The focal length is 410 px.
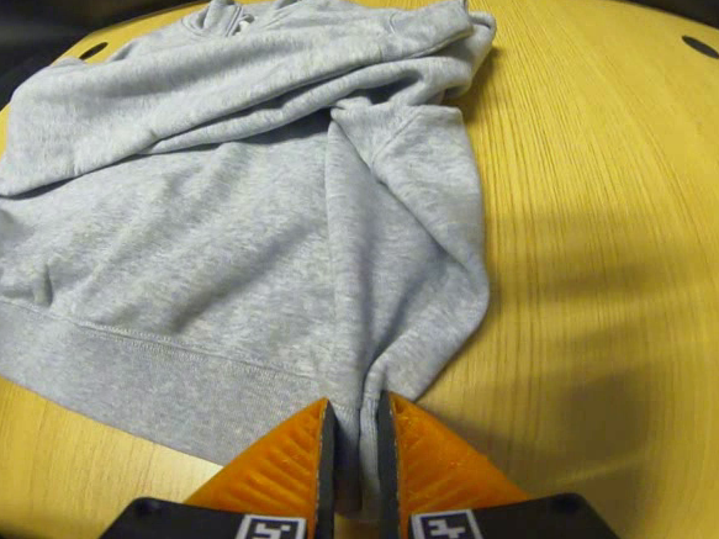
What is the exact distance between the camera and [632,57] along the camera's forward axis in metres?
0.250

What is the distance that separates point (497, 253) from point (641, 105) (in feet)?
0.665

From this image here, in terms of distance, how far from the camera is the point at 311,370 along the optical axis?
14.9cm

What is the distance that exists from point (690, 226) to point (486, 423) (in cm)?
17.0

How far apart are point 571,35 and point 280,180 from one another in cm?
32.8

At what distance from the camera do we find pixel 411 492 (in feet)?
0.271

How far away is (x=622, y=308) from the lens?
15.2 centimetres

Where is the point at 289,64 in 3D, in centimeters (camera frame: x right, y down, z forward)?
(-3.9, -12.9, 19.1)

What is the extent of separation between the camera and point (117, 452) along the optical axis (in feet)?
0.459

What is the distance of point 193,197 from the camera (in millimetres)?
193

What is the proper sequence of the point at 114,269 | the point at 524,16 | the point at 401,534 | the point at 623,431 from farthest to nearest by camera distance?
the point at 524,16 → the point at 114,269 → the point at 623,431 → the point at 401,534

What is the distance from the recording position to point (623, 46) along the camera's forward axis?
0.261 m

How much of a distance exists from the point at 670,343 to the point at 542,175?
4.81 inches

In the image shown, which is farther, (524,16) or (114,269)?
(524,16)

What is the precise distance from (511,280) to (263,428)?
0.126 m

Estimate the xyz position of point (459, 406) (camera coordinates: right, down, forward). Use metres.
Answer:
(0.039, 0.061, 0.143)

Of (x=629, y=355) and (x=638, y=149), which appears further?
(x=638, y=149)

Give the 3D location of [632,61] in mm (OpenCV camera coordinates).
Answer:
(254, -209, 247)

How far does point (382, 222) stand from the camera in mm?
172

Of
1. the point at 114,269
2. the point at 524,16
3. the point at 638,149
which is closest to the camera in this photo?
the point at 114,269

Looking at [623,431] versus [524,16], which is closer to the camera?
[623,431]

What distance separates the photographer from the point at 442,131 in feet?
0.613

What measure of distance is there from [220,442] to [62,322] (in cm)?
11.5
